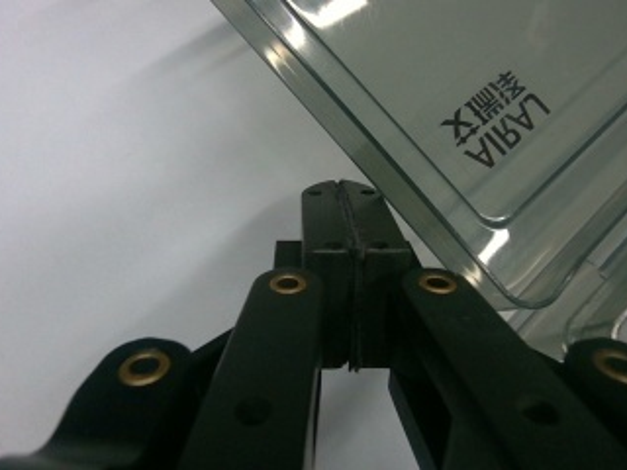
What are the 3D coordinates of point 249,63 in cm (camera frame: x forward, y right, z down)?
(13.7, -2.1, -5.5)

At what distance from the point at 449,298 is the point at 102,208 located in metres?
0.09

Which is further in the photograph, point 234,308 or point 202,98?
point 202,98

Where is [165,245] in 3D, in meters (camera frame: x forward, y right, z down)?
(0.113, -0.040, 0.003)

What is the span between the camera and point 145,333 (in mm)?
105

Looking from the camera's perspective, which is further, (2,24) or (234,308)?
(2,24)

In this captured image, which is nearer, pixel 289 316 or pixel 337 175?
pixel 289 316

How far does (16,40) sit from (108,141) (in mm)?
50

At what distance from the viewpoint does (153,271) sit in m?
0.11

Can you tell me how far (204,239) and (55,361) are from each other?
46 millimetres

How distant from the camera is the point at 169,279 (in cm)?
11.0

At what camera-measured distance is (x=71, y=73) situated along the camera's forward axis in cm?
13.0

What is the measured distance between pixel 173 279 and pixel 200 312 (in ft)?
0.04

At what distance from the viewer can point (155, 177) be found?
12.0 centimetres

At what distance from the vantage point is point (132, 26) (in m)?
0.14

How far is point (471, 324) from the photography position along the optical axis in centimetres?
6.6

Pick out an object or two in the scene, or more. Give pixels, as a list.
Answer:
- lid (518, 108)

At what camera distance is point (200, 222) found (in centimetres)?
11.6
